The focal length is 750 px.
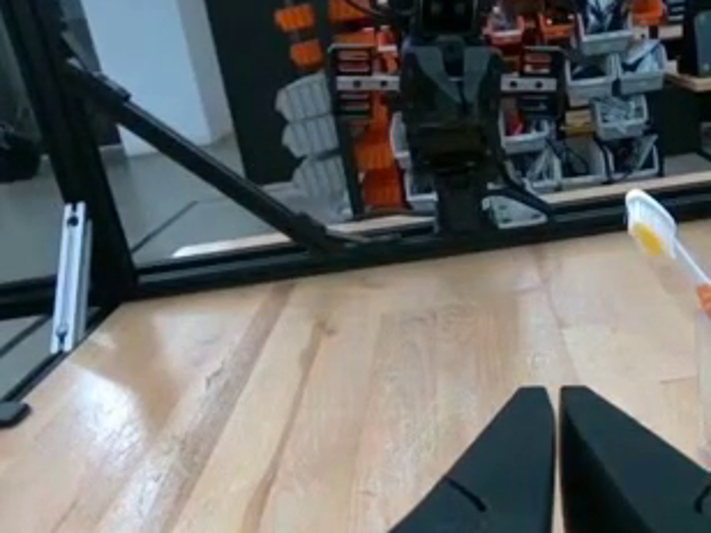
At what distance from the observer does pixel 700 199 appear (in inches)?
28.21

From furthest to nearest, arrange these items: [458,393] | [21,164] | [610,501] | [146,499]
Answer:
[21,164] > [458,393] > [146,499] > [610,501]

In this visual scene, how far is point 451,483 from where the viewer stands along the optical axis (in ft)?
0.23

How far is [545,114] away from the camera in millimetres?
2260

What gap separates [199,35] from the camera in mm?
5024

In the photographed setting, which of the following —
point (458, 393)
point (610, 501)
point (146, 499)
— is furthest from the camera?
point (458, 393)

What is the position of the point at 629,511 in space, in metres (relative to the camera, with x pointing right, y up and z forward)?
(0.026, -0.023, 0.066)

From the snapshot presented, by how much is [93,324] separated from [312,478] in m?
0.41

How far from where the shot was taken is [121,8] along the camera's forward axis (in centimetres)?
509.0

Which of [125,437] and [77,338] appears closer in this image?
[125,437]

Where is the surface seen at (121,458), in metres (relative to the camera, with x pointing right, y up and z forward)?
(-0.145, -0.122, 0.499)

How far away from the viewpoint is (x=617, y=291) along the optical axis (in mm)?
587

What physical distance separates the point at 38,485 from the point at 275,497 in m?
0.16

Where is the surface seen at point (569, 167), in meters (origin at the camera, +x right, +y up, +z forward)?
(0.689, 0.320, 2.335)

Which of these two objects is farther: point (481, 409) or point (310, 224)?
point (310, 224)

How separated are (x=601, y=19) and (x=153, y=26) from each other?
3.65 meters

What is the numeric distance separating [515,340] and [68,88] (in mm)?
479

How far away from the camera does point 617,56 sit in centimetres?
214.4

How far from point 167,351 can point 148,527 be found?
24.9cm

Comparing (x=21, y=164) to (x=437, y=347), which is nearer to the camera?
(x=437, y=347)

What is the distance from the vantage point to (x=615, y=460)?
2.99 inches

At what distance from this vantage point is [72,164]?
29.93 inches

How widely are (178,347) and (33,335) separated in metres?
0.19
